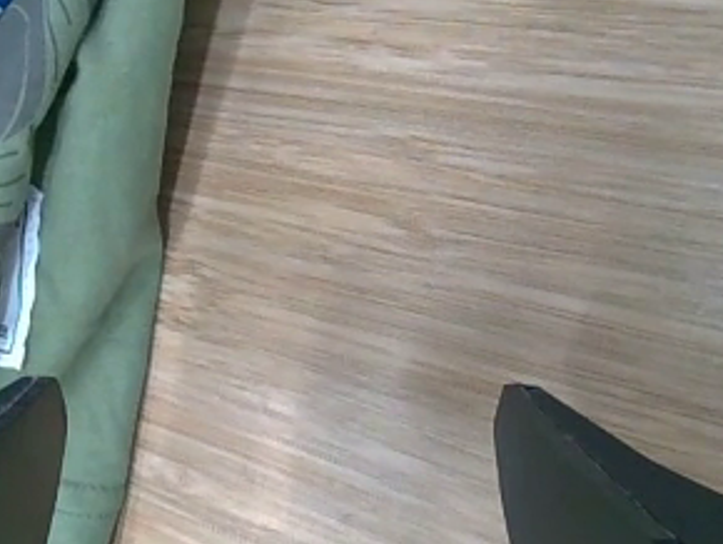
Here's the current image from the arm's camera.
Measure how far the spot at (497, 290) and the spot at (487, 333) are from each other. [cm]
0.8cm
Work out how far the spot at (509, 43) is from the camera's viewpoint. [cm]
18.1cm
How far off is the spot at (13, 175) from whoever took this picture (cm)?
19.4cm
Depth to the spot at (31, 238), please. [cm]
20.3cm
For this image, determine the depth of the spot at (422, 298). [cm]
18.7cm
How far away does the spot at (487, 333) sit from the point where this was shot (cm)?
18.0cm
